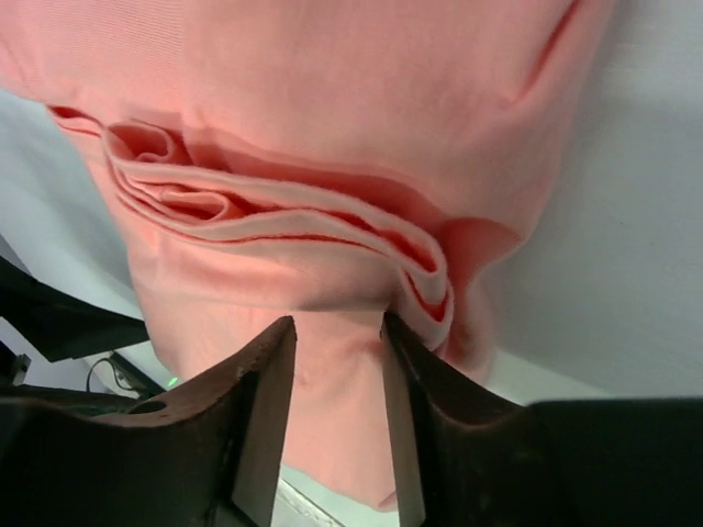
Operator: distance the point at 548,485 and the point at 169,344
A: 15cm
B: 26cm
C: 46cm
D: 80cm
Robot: B: 26cm
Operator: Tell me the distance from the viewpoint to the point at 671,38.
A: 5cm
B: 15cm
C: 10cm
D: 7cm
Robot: D: 7cm
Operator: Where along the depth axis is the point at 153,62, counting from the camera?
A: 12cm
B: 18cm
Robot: A: 12cm
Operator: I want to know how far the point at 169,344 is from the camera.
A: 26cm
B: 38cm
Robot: A: 26cm
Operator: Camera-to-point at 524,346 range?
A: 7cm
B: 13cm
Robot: B: 13cm
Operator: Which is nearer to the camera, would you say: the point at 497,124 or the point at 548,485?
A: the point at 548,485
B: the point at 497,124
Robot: A: the point at 548,485
